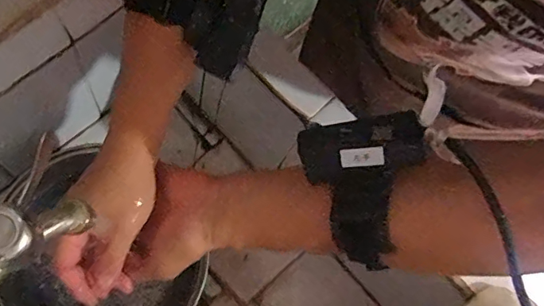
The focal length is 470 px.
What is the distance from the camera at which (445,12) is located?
0.345m

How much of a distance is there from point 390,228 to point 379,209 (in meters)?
0.015

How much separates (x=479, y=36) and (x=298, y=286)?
0.410 metres

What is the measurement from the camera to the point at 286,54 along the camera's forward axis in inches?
19.61

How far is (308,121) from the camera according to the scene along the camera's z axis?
0.499m

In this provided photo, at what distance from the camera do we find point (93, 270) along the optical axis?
35.5 centimetres

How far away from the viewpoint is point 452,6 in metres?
0.334

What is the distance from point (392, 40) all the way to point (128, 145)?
0.252m

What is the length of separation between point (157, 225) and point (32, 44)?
0.241m

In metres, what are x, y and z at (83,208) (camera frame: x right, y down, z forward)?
(-0.107, 0.032, 0.247)

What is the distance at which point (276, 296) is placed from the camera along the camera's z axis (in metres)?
0.637

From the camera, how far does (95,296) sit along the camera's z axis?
0.357m

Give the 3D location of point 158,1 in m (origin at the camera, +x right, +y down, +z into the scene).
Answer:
(-0.085, -0.110, 0.339)

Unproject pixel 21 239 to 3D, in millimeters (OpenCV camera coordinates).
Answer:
(-113, 39, 191)

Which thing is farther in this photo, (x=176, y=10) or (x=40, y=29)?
(x=40, y=29)

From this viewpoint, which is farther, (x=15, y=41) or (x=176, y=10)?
(x=15, y=41)

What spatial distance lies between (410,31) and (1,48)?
0.371m

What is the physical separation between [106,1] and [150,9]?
0.174 m

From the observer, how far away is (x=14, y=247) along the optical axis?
0.189m

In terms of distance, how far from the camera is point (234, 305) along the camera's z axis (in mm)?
626
